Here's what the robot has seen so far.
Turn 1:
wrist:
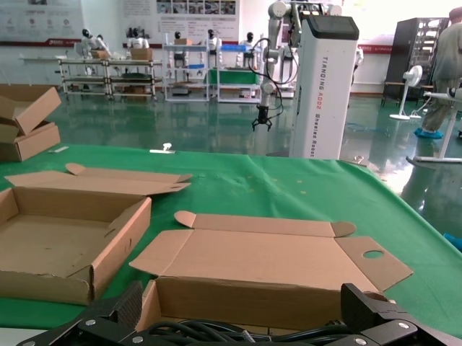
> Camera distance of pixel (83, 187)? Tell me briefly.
I'd say 1.8ft.
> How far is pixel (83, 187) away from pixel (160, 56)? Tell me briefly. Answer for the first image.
Roughly 16.1ft in a straight line.
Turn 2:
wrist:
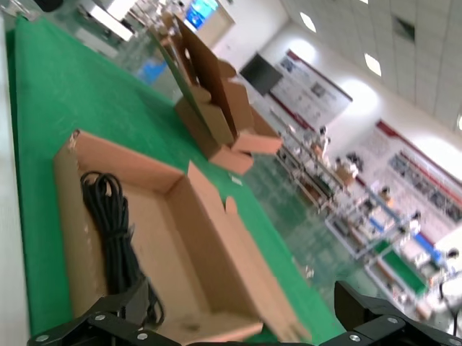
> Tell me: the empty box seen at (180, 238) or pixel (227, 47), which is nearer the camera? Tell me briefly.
The empty box seen at (180, 238) is closer.
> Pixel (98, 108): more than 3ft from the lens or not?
No
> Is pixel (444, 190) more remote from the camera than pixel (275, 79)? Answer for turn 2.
No
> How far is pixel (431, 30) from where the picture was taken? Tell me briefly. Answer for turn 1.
It's about 14.9ft away.
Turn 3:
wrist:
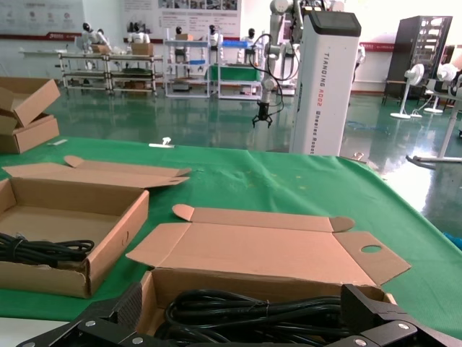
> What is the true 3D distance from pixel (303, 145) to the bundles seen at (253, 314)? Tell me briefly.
5.2ft
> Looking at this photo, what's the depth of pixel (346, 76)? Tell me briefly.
5.3ft from the camera.
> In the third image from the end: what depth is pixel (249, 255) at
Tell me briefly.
The camera is 1.3ft from pixel (249, 255).
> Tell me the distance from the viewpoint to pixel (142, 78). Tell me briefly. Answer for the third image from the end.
I'd estimate 16.1ft.
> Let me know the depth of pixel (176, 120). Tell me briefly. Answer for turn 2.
Looks like 2.7ft.
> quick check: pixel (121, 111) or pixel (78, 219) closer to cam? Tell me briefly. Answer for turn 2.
The closer one is pixel (78, 219).
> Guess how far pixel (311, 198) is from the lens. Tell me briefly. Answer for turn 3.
Estimated at 2.1ft.
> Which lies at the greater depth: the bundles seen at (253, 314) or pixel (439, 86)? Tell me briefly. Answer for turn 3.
That's pixel (439, 86).
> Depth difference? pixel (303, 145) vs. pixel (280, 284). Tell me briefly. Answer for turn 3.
4.7ft.
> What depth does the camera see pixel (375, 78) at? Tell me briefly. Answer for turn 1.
It's about 17.5ft away.
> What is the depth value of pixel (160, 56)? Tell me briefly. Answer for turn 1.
Maybe 16.1ft.
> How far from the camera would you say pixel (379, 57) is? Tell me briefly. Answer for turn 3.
Roughly 17.1ft.
